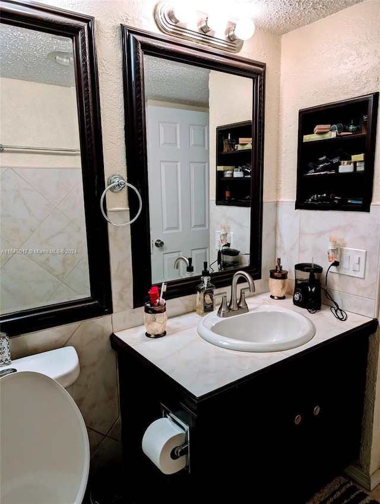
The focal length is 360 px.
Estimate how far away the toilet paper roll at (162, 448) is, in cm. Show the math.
Opposite edges: (168, 416), (168, 475)
Real size ≈ 17.9 cm
Size in the image = 475 - 416 = 59 px
Distance from the camera = focal length · real size / size in the image = 360 · 17.9 / 59 = 109.2 cm
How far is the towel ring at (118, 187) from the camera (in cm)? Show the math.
Opposite edges: (119, 175), (119, 227)
Real size ≈ 19.6 cm
Size in the image = 227 - 175 = 52 px
Distance from the camera = focal length · real size / size in the image = 360 · 19.6 / 52 = 135.7 cm
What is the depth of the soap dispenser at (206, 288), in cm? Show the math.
Opposite edges: (205, 261), (204, 315)
Real size ≈ 24.3 cm
Size in the image = √((205 - 204)² + (315 - 261)²) = 54 px
Distance from the camera = focal length · real size / size in the image = 360 · 24.3 / 54 = 162.0 cm
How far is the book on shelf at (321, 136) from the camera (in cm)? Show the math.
Opposite edges: (302, 139), (337, 134)
Real size ≈ 16.2 cm
Size in the image = √((337 - 302)² + (139 - 134)²) = 35 px
Distance from the camera = focal length · real size / size in the image = 360 · 16.2 / 35 = 166.6 cm
